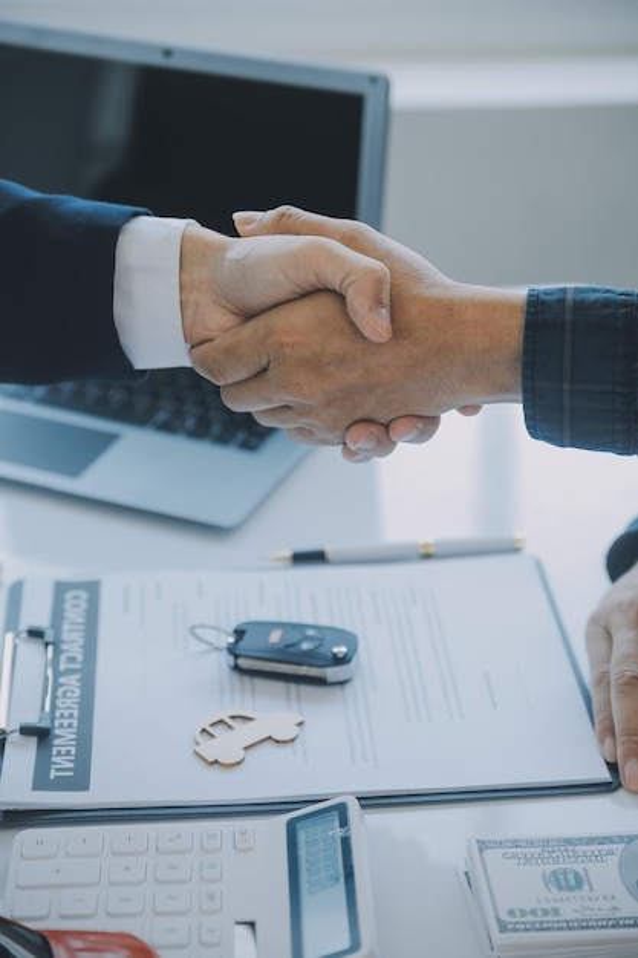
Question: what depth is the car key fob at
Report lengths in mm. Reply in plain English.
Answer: Maybe 989 mm.

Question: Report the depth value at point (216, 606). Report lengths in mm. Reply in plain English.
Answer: 1045 mm from the camera.

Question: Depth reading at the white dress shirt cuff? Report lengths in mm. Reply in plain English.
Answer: About 1075 mm from the camera.

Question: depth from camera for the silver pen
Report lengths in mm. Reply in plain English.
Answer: Estimated at 1095 mm.

